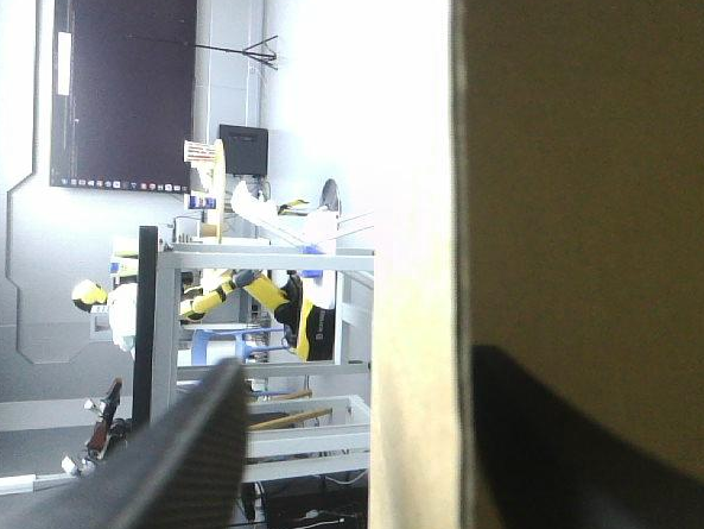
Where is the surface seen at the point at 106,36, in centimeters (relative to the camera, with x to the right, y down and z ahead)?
(-182.3, -169.6, 432.6)

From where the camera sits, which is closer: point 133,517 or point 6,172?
point 133,517

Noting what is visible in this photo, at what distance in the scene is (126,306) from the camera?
7.506ft

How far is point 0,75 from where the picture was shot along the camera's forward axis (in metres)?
4.15

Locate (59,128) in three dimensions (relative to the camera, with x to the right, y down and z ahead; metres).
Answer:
(-2.133, -0.993, 4.286)

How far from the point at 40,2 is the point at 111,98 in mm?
788

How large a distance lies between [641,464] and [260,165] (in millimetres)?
4989

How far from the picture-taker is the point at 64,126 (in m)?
4.29

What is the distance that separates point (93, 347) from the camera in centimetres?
453.4

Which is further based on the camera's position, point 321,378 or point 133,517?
point 321,378

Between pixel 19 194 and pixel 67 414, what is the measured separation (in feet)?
5.49

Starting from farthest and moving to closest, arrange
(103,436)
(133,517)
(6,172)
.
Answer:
1. (6,172)
2. (103,436)
3. (133,517)

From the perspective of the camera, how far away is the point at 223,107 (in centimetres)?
470.2

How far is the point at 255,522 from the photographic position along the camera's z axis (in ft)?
7.50

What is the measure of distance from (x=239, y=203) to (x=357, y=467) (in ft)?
5.45

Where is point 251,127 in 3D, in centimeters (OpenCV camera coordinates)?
(-83.3, -113.1, 480.9)

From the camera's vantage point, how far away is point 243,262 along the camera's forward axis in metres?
1.86

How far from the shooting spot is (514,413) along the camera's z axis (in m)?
0.09

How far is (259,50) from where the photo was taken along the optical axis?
4.73 meters

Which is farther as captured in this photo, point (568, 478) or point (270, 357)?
point (270, 357)

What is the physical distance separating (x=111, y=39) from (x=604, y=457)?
194.48 inches

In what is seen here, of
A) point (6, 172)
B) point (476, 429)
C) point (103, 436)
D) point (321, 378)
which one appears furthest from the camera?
point (6, 172)

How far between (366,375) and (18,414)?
9.895 feet
